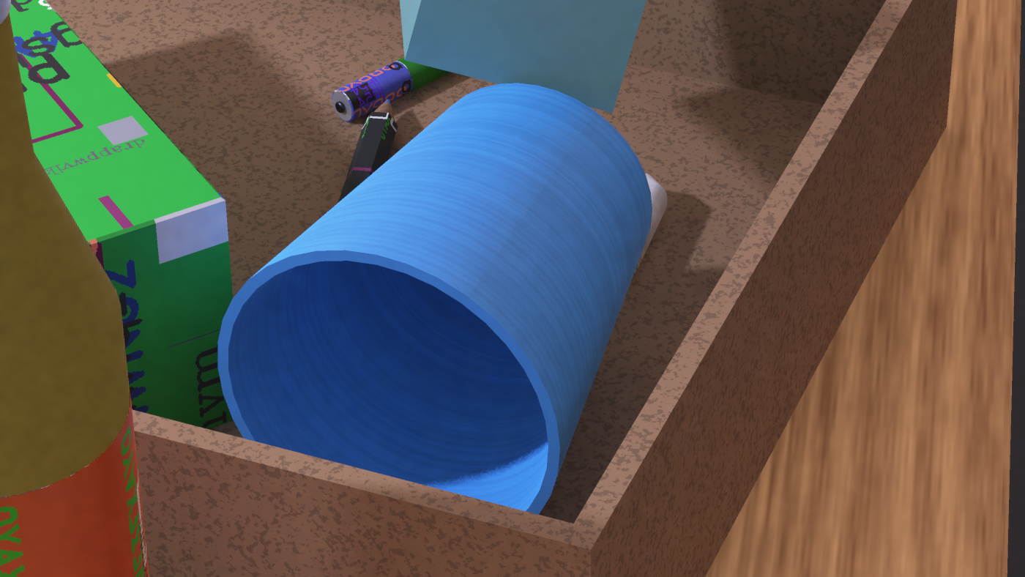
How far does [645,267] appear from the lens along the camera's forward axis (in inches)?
35.62

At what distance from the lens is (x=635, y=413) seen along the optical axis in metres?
0.85

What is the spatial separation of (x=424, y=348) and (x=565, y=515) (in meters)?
0.06

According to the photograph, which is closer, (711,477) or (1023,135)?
(711,477)

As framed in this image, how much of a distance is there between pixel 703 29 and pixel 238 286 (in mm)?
173

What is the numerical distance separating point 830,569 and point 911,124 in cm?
16.7

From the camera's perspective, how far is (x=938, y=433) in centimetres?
84.9

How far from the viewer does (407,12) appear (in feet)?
2.84

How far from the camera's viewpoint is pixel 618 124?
963 millimetres

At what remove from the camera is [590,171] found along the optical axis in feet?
2.68

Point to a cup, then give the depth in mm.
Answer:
(409, 353), 847 mm

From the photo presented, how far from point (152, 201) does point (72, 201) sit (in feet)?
0.07

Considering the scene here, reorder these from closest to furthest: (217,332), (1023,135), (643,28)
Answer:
1. (217,332)
2. (643,28)
3. (1023,135)

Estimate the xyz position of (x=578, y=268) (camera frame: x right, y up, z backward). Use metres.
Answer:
(0.016, 0.005, -0.791)

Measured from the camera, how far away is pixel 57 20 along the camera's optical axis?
878mm

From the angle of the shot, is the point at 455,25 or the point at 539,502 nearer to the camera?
the point at 539,502

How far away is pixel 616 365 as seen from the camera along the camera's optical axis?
0.87m

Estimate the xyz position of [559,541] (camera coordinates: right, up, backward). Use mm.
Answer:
(10, -56, -701)
